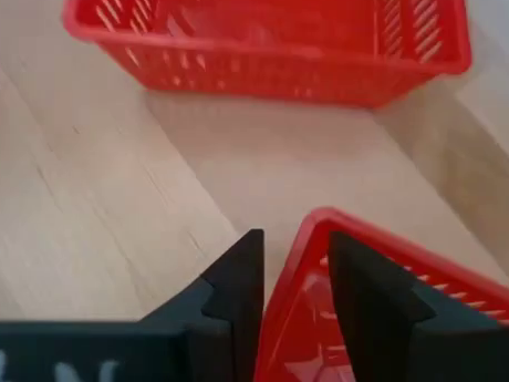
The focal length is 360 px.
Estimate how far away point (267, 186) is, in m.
0.179
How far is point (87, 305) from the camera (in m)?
0.159
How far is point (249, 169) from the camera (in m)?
0.181
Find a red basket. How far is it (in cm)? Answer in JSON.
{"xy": [344, 43], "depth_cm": 20.4}
